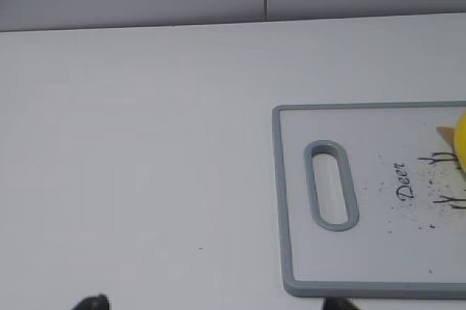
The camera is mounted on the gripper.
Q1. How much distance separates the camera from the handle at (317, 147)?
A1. Somewhere near 49.1 centimeters.

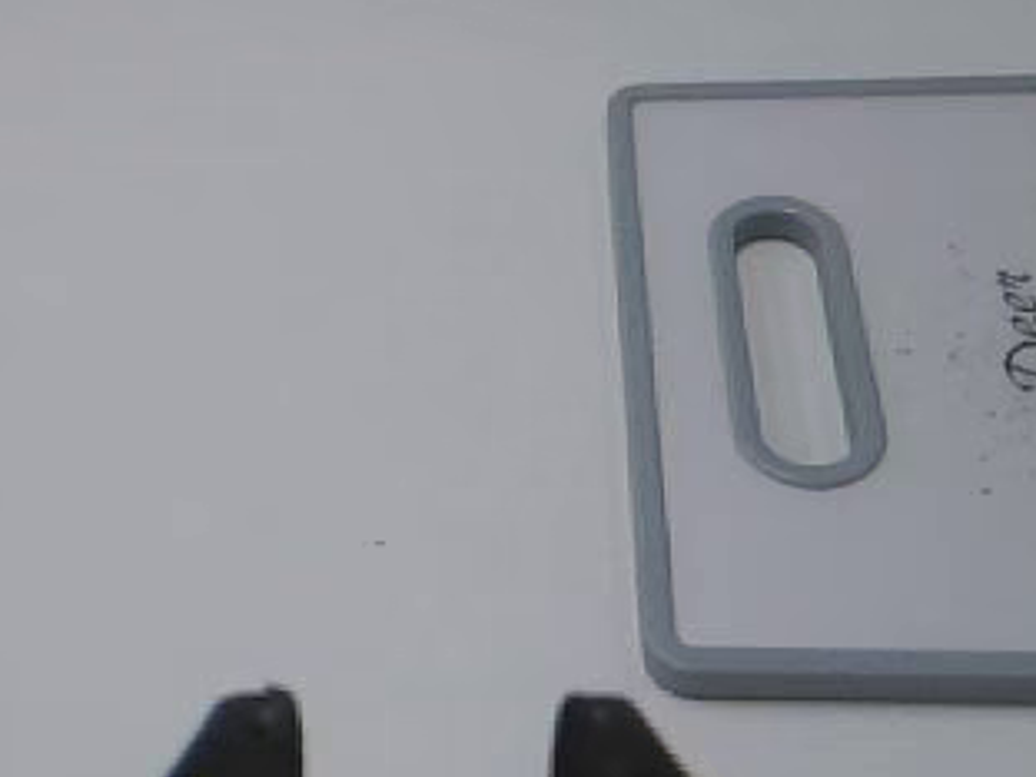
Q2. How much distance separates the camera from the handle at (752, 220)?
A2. Somewhere near 49.2 centimeters.

